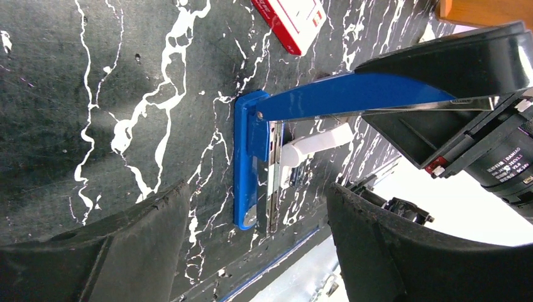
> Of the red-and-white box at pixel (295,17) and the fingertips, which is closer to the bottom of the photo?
the fingertips
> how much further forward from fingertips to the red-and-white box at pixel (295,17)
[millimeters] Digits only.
116
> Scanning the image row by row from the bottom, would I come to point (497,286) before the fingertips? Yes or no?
yes
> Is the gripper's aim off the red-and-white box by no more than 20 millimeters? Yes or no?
no
